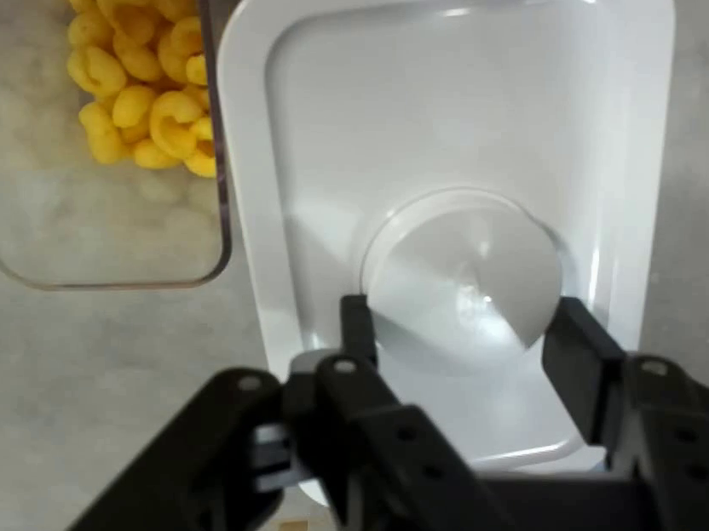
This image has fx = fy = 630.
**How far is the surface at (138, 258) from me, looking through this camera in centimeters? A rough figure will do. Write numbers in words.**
forty-four centimetres

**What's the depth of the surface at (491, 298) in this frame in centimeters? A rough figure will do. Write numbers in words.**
sixteen centimetres

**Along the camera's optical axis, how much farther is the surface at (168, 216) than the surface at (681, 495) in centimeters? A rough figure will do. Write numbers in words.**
thirty-four centimetres

